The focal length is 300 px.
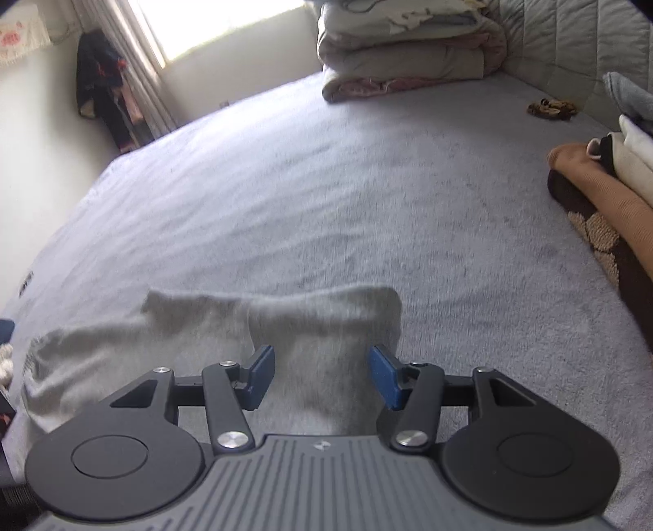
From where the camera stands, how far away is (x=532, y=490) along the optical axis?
0.035 metres

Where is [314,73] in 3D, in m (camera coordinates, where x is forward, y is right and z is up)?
(2.010, -0.066, 1.604)

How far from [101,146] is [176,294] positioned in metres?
2.597

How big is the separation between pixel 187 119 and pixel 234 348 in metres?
2.671

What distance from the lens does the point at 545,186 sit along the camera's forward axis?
0.277 metres

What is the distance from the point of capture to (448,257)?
0.856 feet

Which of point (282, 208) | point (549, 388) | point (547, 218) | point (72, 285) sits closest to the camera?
point (549, 388)

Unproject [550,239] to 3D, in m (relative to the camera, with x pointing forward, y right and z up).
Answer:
(0.230, 0.220, 0.036)

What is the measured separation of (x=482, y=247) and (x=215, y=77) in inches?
101.62

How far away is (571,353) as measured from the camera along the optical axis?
0.160 metres

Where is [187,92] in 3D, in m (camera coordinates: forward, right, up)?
(2.052, -1.149, 1.571)

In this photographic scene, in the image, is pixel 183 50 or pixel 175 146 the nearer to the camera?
pixel 175 146

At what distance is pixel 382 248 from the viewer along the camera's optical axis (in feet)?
0.973

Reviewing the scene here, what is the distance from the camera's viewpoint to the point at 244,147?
69.5 cm

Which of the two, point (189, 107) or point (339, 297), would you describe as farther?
point (189, 107)

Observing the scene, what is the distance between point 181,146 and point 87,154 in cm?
162.0

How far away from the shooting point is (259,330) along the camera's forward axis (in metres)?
0.202

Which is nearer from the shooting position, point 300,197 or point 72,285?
point 300,197

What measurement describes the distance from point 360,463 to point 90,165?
2.725m

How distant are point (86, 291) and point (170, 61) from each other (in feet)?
7.987

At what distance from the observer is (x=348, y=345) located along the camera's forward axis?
0.543 feet

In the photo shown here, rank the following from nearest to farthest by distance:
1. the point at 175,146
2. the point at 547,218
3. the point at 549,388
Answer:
the point at 549,388 < the point at 547,218 < the point at 175,146

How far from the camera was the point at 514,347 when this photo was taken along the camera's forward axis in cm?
18.4
